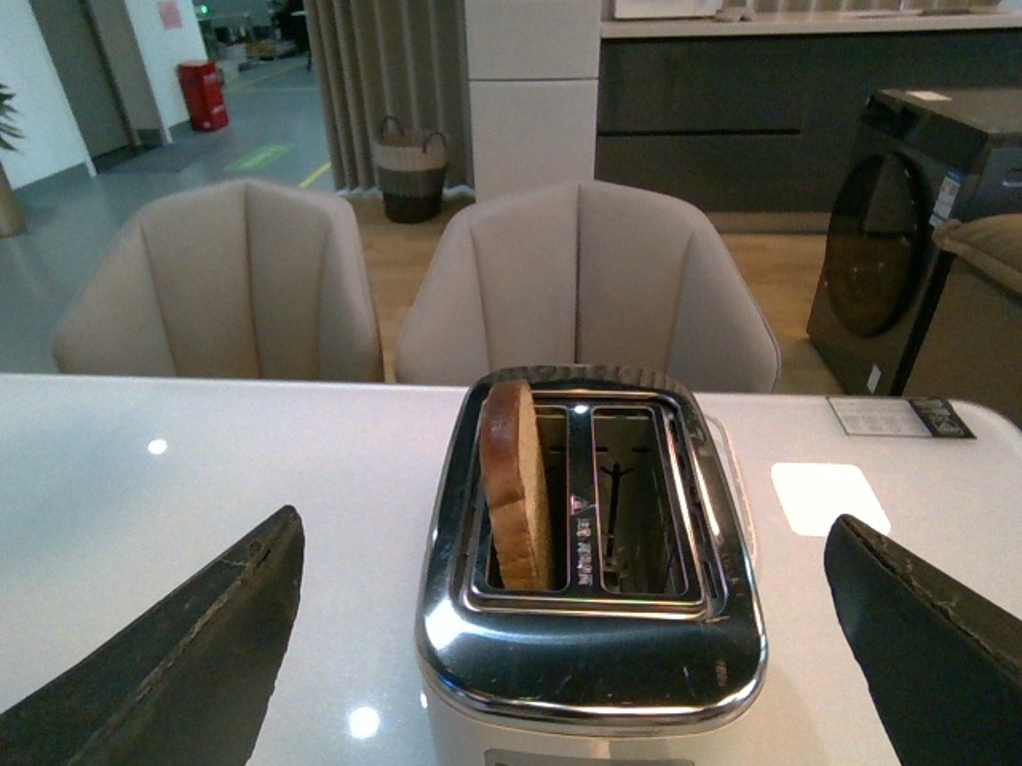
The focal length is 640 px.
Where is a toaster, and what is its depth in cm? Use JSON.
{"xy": [591, 640], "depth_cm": 25.2}
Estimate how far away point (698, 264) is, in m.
0.84
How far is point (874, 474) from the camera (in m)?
0.62
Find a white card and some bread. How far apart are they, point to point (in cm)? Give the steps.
White card: pixel (823, 497), depth ≈ 59.6 cm
Bread: pixel (514, 481), depth ≈ 28.5 cm
Gap across the image ≈ 29.8 cm
Depth gap = 59.6 - 28.5 = 31.1 cm
Distance = √(gap across the image² + depth gap²) = √(29.8² + 31.1²) = 43.1 cm
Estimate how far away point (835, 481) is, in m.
0.61
